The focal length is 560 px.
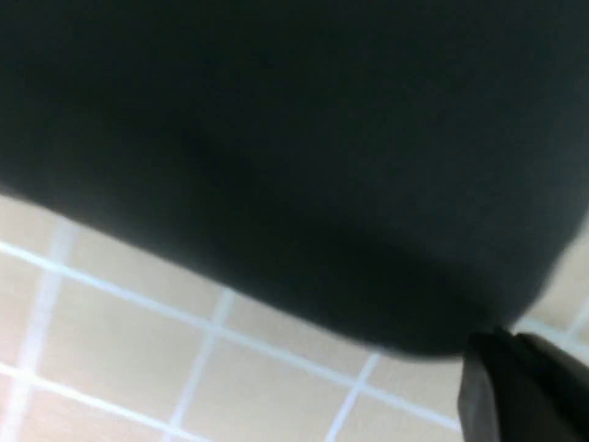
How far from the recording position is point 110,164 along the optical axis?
13.9cm

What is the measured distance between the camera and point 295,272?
14.8 cm

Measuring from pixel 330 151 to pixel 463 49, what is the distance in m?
0.037

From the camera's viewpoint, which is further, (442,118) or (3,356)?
(3,356)

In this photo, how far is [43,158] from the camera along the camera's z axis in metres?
0.139

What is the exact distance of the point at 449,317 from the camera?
151 millimetres

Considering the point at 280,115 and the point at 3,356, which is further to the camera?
the point at 3,356

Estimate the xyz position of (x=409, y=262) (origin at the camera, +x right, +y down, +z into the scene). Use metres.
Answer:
(0.030, 0.011, 0.146)

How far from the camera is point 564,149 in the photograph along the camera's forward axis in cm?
13.3

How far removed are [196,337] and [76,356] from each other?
0.119ft

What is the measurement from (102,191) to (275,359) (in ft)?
0.218

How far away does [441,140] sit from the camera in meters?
0.133

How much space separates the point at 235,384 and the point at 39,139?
8.6 centimetres

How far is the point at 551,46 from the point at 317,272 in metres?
0.077

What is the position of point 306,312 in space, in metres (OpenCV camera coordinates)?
(0.003, 0.025, 0.152)

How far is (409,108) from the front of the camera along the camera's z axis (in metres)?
0.131

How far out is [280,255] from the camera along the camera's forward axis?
0.146 metres

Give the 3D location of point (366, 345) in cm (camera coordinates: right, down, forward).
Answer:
(2.0, 3.5, 15.6)

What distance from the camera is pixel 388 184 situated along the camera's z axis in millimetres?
138

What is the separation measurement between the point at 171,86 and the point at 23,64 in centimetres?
3.4

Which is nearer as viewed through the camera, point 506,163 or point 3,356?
point 506,163
